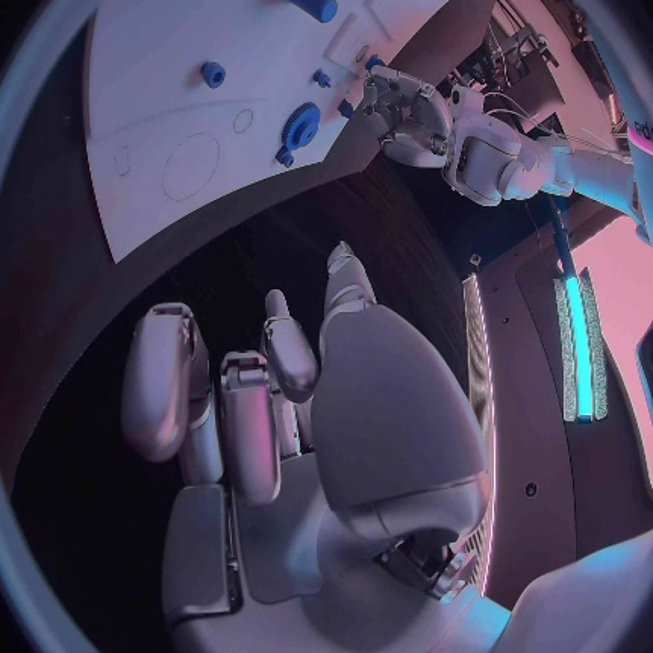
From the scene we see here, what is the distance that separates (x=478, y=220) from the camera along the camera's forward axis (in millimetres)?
2059

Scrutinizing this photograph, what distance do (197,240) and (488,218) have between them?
3.004 metres

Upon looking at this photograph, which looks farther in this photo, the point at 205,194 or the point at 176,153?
the point at 205,194

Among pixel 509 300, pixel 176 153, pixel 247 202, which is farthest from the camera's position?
pixel 509 300

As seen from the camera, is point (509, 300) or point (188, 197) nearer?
point (188, 197)

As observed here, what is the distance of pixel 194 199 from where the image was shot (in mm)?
184

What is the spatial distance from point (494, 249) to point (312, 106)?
3010 millimetres

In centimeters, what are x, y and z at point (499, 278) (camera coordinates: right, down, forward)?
(207.8, -48.3, 190.9)

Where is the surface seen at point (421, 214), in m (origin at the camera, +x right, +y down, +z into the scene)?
(1.259, -1.205, 2.391)

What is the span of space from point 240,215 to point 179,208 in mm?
152

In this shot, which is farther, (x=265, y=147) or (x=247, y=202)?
(x=247, y=202)

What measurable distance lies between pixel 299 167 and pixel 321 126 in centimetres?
8.1

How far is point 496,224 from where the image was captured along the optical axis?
76.89 inches

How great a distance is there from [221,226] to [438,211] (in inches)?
109.93

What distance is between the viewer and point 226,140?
15.9 centimetres

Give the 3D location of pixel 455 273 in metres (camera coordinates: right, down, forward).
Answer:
(1.833, -0.617, 2.535)

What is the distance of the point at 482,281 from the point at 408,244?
4.440 feet

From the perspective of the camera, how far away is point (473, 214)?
2.058 metres

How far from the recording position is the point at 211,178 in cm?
18.3

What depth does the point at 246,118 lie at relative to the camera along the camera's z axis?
6.16 inches

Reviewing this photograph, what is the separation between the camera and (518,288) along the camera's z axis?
1.543m

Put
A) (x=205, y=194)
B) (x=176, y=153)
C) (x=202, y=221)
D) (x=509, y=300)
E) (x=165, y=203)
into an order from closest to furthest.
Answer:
(x=176, y=153) < (x=165, y=203) < (x=205, y=194) < (x=202, y=221) < (x=509, y=300)

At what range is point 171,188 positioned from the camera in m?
0.145
